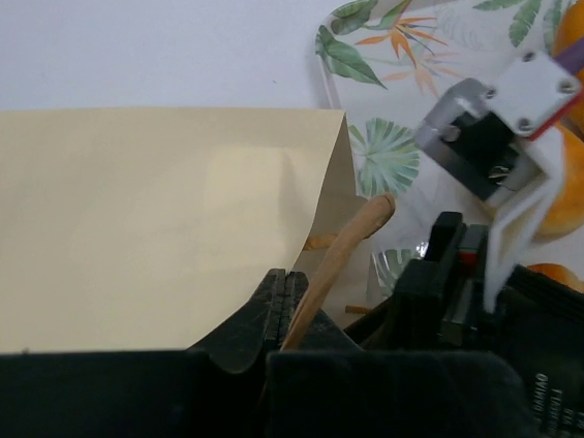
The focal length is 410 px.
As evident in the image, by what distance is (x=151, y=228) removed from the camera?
201mm

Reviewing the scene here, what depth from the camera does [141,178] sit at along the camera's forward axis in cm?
21.1

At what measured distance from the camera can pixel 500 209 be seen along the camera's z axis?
5.30 inches

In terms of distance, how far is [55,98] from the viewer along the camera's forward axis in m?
0.372

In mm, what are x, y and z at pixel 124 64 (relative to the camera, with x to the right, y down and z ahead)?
(-153, -141, 376)

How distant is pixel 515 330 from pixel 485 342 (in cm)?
1.6

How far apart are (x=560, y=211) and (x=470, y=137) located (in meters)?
0.195

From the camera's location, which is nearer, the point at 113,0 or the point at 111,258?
the point at 111,258

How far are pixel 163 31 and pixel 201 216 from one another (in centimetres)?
26.5

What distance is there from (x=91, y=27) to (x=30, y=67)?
0.067 meters

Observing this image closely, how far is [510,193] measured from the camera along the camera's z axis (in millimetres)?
133

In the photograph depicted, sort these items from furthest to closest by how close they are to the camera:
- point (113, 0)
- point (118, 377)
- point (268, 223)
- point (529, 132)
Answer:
point (113, 0), point (268, 223), point (529, 132), point (118, 377)

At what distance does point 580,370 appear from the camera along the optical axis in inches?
5.07

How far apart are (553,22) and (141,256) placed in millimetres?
394

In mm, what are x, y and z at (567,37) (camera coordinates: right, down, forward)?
(203, -134, 295)

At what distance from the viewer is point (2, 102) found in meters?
0.375

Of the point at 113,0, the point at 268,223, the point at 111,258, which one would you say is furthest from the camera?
the point at 113,0

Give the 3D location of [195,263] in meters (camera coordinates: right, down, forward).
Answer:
(-0.045, 0.021, 0.189)

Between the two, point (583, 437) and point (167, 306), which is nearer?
point (583, 437)

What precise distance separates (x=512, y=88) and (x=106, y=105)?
34.4cm

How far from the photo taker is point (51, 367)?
0.034 metres

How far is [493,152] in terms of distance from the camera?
0.422 ft

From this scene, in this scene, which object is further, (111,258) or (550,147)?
(111,258)
